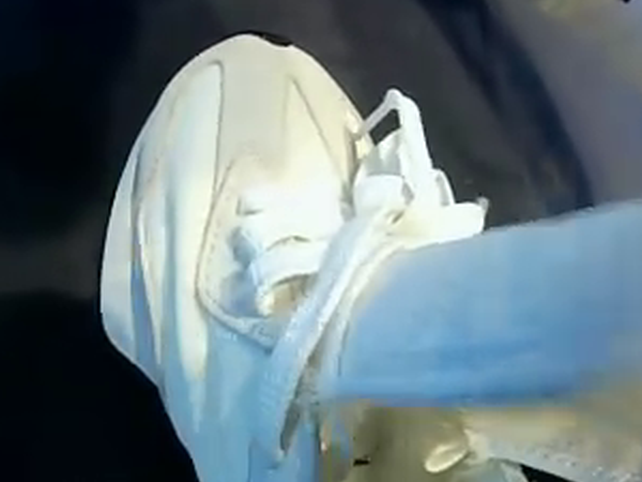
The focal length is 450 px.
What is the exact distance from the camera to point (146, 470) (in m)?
0.140

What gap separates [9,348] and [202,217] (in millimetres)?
92

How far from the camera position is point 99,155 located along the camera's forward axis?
6.60 inches

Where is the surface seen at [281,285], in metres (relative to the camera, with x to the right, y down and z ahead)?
(-0.008, 0.009, 0.094)

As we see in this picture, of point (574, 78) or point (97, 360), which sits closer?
point (97, 360)

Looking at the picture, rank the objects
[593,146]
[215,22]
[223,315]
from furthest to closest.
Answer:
[593,146] → [215,22] → [223,315]

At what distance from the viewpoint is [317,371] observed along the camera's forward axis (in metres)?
0.079

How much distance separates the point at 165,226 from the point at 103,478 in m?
0.096

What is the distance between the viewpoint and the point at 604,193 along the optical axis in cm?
36.6

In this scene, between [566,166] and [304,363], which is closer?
[304,363]

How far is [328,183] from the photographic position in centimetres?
12.0

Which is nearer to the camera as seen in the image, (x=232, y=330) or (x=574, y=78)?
(x=232, y=330)

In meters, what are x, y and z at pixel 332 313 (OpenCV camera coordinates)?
(0.002, 0.013, 0.082)

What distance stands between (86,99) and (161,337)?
0.403 ft

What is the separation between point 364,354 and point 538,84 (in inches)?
14.87

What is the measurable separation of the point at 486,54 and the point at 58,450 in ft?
1.242

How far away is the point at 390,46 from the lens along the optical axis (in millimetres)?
270

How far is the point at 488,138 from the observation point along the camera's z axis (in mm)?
288

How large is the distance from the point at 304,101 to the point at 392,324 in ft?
0.271

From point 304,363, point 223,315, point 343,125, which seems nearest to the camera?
point 304,363

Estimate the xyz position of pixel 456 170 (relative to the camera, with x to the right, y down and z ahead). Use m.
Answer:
(0.081, -0.044, 0.261)

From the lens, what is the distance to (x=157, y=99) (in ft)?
0.612

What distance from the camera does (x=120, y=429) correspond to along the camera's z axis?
140mm
